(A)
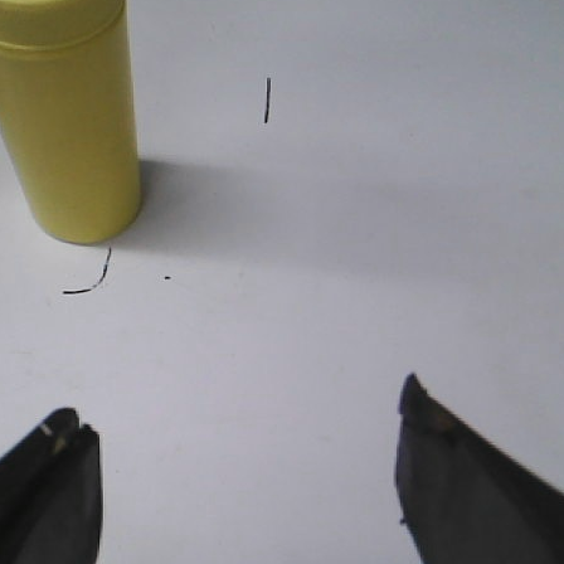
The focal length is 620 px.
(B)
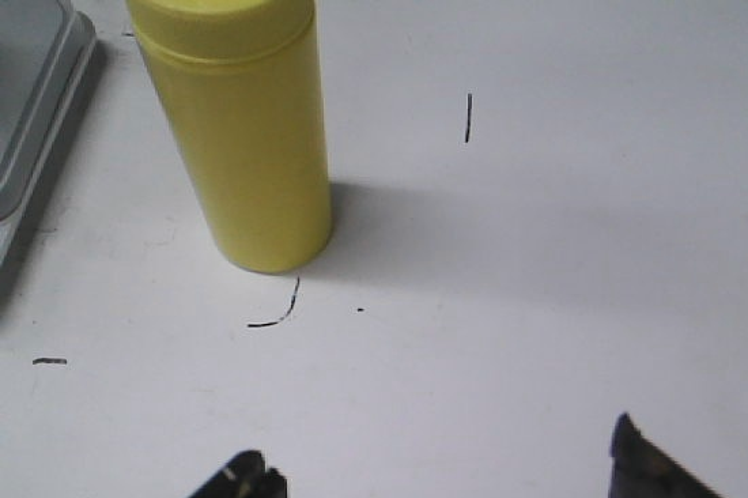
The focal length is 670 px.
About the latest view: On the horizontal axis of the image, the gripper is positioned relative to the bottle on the right.
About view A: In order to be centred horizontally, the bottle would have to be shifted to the right.
